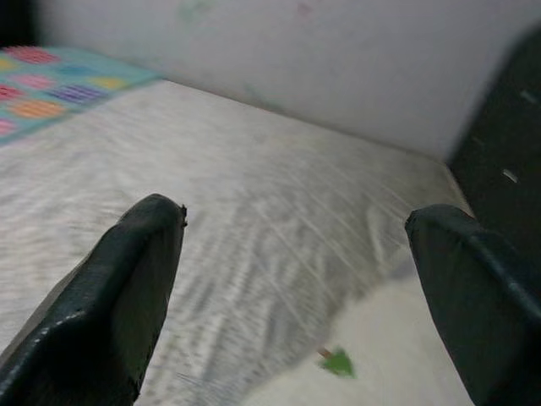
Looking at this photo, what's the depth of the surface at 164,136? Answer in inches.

40.2

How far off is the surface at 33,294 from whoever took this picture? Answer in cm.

51.8

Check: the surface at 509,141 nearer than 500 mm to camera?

no

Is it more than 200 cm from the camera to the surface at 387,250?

no

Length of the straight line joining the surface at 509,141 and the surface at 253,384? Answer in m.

0.933

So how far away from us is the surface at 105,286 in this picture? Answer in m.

0.059

